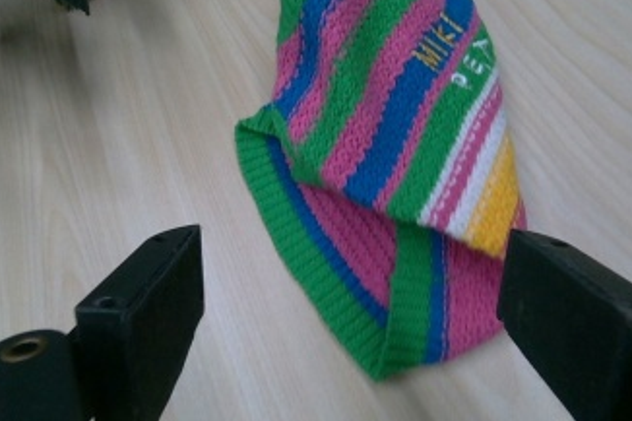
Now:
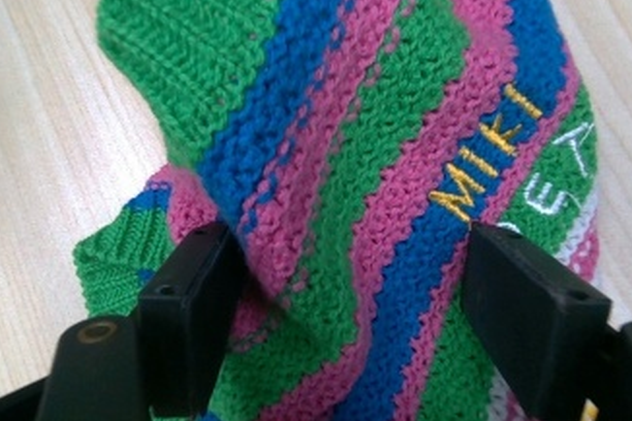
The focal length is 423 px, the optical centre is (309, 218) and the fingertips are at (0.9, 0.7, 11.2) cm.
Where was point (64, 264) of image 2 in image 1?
[225, 142]
